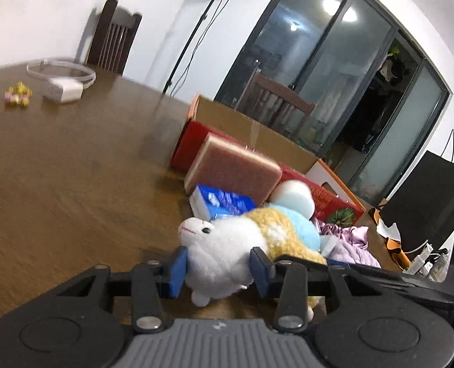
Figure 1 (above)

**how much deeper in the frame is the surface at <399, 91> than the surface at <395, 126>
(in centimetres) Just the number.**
39.7

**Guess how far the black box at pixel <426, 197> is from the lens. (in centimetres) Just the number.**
58.3

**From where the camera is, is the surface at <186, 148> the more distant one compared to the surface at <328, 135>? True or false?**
False.

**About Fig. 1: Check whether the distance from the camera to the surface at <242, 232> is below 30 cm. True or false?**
True.

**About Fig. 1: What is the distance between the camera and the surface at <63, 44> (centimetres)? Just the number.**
51.9

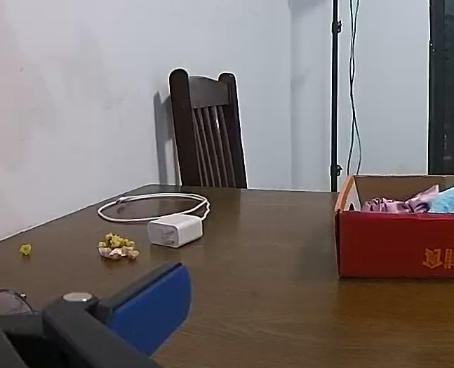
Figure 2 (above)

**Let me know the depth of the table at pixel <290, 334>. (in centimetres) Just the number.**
40.7

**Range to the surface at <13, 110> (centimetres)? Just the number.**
70.6

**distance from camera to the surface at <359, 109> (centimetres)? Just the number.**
215.9

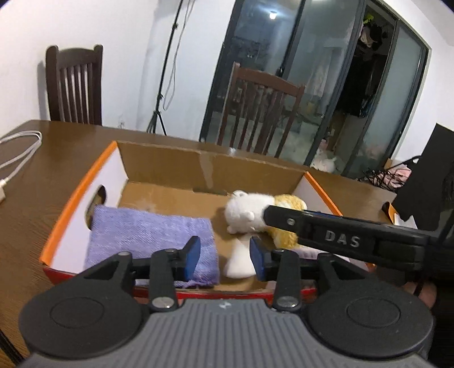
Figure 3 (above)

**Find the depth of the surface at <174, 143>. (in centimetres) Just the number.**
48.2

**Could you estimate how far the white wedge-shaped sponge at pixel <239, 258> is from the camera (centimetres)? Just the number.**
23.4

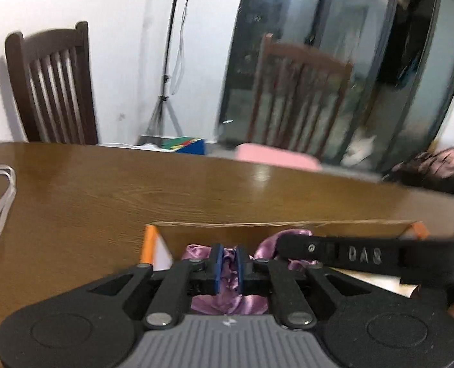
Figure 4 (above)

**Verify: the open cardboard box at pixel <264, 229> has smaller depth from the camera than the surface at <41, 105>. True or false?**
True.

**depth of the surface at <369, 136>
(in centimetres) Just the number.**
251.1

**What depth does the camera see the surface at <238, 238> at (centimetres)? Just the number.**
21.3

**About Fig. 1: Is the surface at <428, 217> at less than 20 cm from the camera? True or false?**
False.

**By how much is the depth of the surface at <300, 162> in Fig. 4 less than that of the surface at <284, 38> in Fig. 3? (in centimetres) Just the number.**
46.9

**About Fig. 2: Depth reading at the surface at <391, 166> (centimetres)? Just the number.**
215.9

